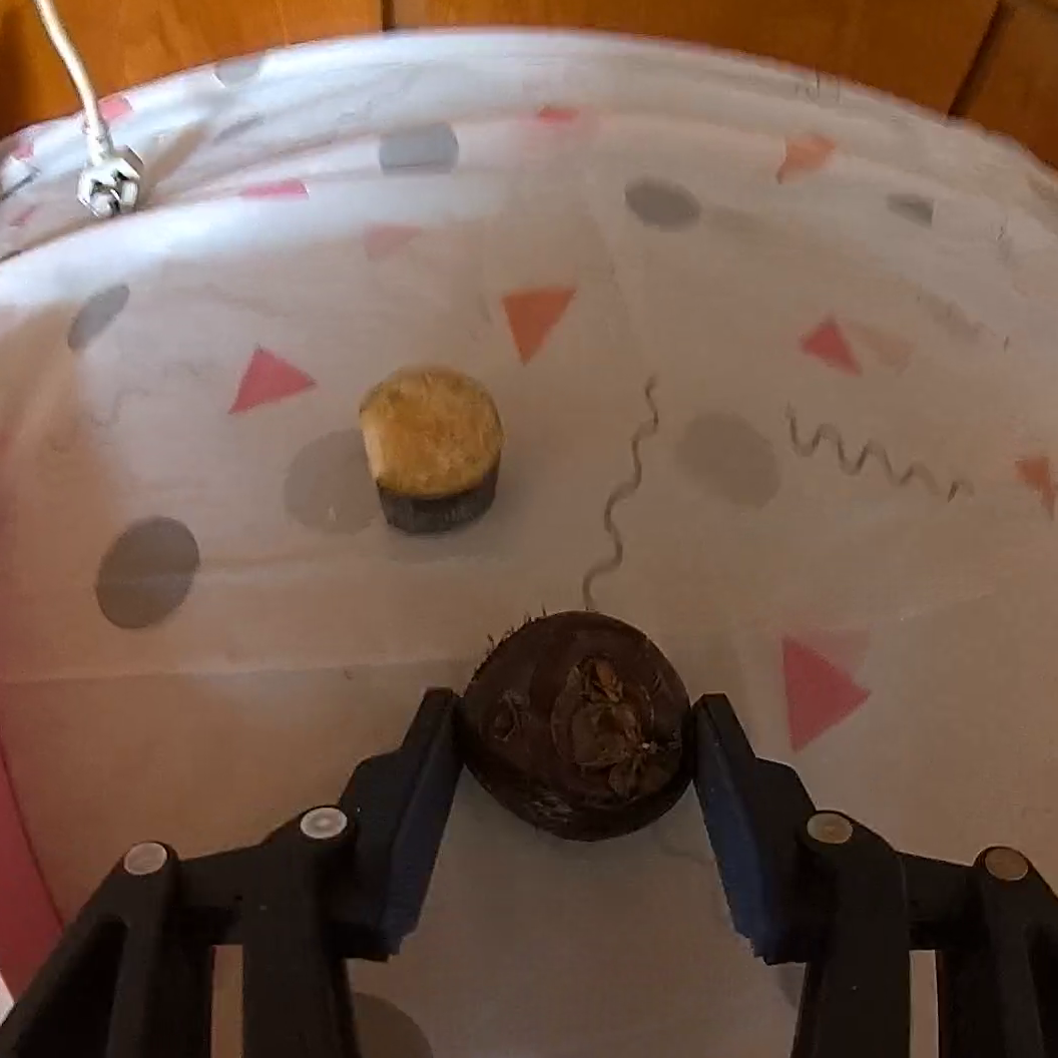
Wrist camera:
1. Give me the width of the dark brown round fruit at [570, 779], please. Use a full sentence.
The dark brown round fruit at [570, 779] has a width of 44 millimeters.
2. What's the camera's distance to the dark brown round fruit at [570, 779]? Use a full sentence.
The distance from the camera to the dark brown round fruit at [570, 779] is 99 millimeters.
